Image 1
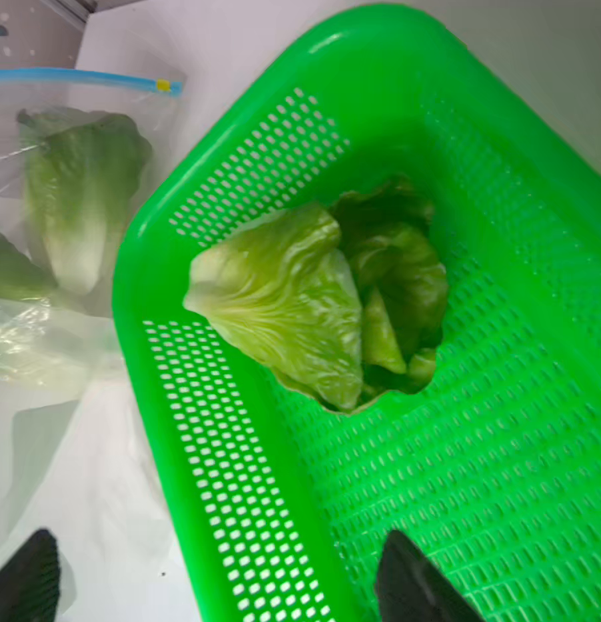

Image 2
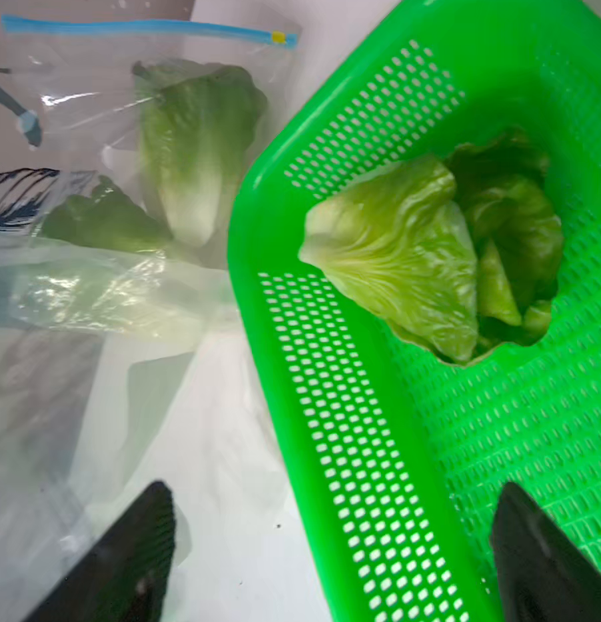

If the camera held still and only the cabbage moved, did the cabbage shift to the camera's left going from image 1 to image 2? no
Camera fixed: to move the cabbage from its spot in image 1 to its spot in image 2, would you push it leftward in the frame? no
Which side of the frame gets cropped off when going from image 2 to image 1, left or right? left
